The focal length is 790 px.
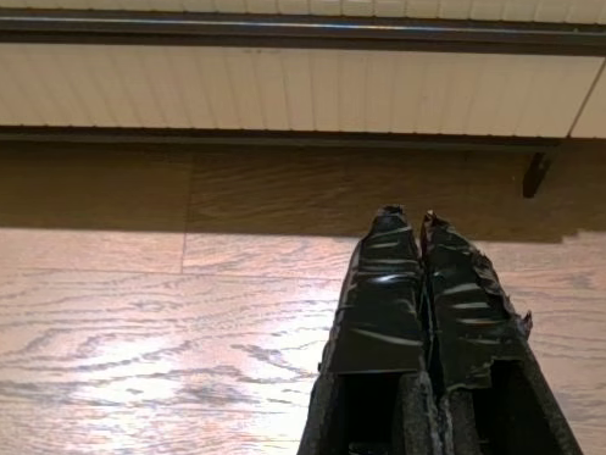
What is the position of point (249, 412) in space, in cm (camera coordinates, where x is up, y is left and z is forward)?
(-16.8, 4.8, 70.6)

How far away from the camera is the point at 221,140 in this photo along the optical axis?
2.453 ft

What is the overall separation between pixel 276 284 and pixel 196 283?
0.249ft

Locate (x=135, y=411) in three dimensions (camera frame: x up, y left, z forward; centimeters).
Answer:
(-16.8, 15.0, 71.3)

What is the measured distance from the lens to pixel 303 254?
76.4 centimetres

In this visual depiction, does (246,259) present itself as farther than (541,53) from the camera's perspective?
Yes

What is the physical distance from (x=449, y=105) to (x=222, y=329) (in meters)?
0.292

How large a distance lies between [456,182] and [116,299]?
0.350m

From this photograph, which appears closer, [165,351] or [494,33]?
[494,33]

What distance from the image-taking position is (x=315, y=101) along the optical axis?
640 mm

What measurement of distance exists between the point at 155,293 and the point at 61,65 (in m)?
0.237

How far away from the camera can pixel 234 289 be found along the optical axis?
0.754 m

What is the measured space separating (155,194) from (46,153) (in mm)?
125

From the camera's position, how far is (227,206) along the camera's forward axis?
0.789 m

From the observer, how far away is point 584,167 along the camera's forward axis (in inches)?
30.80

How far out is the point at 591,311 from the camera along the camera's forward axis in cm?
72.3

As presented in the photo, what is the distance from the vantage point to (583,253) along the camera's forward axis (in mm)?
747

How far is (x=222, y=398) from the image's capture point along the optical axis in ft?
2.338

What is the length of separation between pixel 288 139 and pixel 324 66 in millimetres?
144

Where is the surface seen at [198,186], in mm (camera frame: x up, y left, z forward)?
(40, 103, 800)
